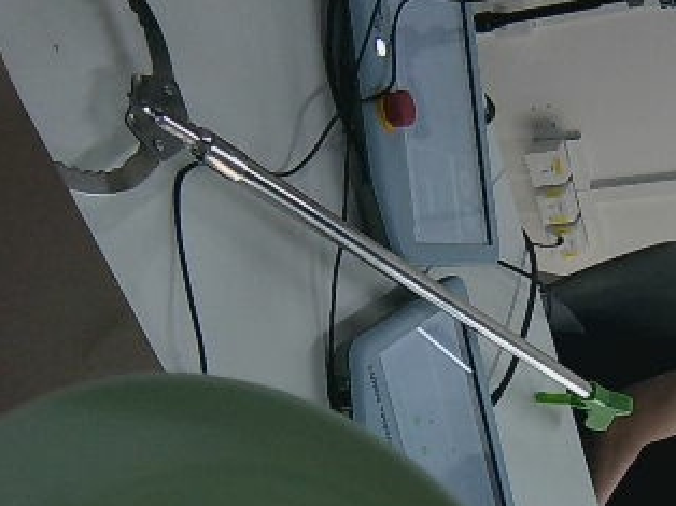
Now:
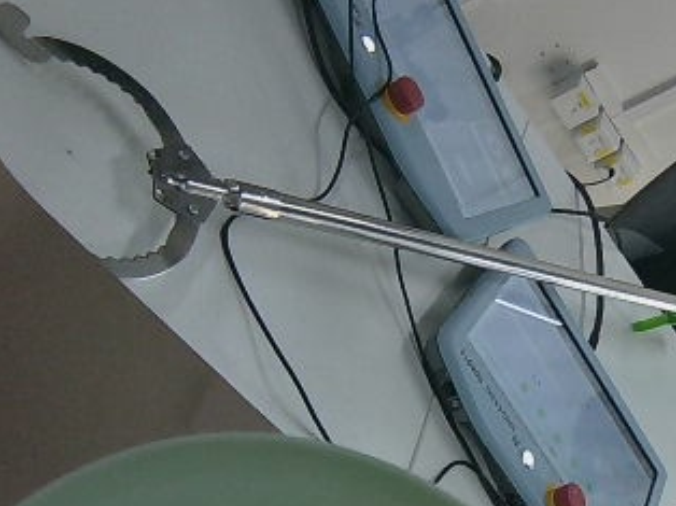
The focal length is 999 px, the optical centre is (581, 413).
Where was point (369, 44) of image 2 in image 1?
[381, 48]
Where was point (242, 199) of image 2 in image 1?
[210, 151]
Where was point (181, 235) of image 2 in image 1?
[139, 165]
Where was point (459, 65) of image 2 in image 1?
[457, 96]
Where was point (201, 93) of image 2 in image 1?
[205, 37]
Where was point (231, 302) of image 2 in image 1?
[163, 244]
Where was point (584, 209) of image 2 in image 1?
[527, 270]
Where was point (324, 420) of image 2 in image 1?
hidden
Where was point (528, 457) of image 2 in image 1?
hidden
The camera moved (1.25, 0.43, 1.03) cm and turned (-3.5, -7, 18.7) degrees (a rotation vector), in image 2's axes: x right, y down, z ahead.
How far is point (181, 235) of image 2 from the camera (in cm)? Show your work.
Same point in image 1: (139, 165)
Lens distortion: small
With the camera's turn undone = (139, 165) rotated by (3.5, 7, -18.7) degrees = (209, 245)
Disparity in x = 209 - 181 = 28 px
Pixels from centre = 209 - 581 = -372 px
Depth = (focal length × move right - pixels from centre × move ahead) / disparity = (999 × 1.25 - (-372) × 1.03) / 28 = (1248.75 - (-383.16)) / 28 = 1631.91 / 28 = 58.3 cm
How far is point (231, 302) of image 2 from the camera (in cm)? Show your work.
Same point in image 1: (163, 244)
Lens distortion: small
With the camera's turn undone = (163, 244) rotated by (3.5, 7, -18.7) degrees = (256, 310)
Disparity in x = 256 - 231 = 25 px
Pixels from centre = 256 - 581 = -325 px
Depth = (focal length × move right - pixels from centre × move ahead) / disparity = (999 × 1.25 - (-325) × 1.03) / 25 = (1248.75 - (-334.75)) / 25 = 1583.5 / 25 = 63.3 cm
